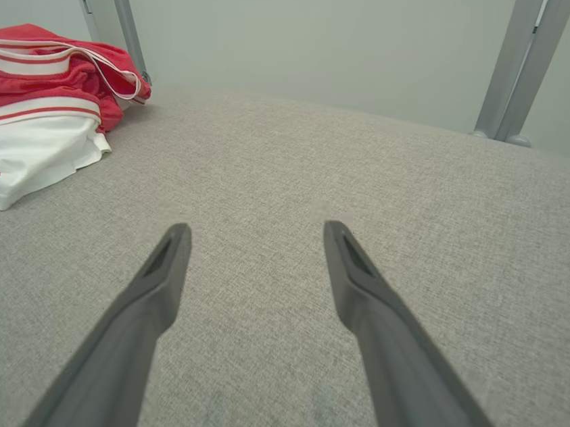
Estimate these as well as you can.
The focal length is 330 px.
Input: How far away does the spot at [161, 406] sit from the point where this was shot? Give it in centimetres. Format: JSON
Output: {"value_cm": 15.9}
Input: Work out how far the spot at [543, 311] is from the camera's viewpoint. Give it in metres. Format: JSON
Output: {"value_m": 0.190}
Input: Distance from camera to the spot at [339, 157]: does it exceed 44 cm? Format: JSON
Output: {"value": false}
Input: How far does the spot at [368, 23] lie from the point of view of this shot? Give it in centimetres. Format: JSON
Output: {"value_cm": 65.0}
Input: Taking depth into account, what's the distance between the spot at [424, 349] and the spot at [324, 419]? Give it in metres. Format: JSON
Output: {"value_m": 0.107}
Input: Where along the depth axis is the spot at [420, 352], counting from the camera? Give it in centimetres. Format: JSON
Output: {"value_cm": 6.8}
